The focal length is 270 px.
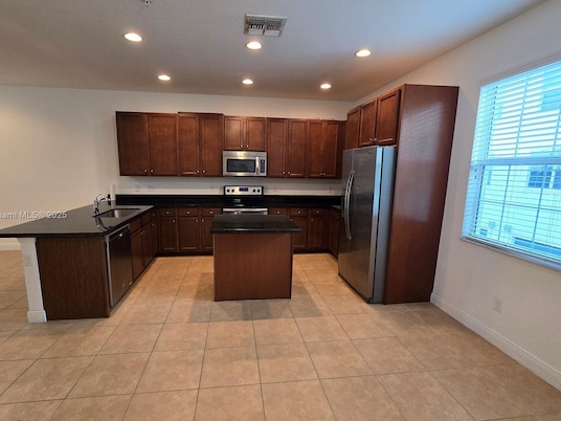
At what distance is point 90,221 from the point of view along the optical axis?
282 cm

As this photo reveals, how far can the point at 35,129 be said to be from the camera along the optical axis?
4.31 meters

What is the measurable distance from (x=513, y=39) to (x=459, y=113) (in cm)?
67

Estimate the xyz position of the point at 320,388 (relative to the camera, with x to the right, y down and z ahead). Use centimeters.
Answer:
(27, 123, 187)

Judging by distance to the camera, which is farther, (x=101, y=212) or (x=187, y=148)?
(x=187, y=148)

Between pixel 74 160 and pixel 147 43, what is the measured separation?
2927 mm

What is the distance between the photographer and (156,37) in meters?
2.57

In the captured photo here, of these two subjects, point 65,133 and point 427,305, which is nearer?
point 427,305

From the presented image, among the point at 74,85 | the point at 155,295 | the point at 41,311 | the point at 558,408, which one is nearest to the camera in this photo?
the point at 558,408

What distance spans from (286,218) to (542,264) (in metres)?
2.28

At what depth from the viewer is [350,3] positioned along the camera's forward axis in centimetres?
210

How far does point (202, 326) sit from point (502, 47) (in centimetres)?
364

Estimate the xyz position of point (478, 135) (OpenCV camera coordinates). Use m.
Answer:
(1.86, -0.70, 2.67)

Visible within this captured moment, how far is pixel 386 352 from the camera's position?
229cm

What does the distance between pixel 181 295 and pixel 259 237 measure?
119 cm

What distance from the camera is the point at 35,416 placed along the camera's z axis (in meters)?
1.54

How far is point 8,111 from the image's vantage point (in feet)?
13.8

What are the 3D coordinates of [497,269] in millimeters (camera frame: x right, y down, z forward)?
(1889, 523, 2462)

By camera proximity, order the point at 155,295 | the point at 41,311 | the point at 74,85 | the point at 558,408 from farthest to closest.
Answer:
the point at 74,85, the point at 155,295, the point at 41,311, the point at 558,408

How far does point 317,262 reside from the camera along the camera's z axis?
4.51m

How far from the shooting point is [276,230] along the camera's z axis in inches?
113

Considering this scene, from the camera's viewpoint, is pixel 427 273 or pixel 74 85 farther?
pixel 74 85

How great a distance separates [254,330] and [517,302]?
2.21 m
